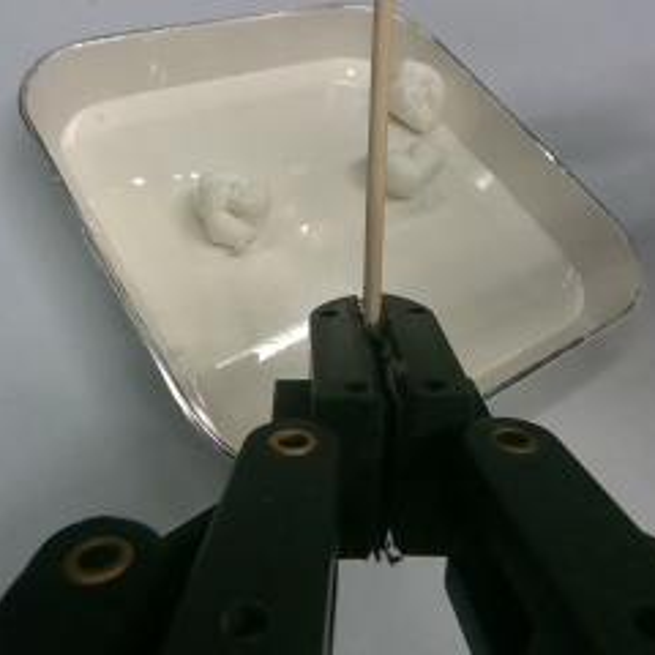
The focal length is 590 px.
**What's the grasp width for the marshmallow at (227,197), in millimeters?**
Edge to edge, the marshmallow at (227,197) spans 21 mm.

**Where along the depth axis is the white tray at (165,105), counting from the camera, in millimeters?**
The depth of the white tray at (165,105) is 195 mm.

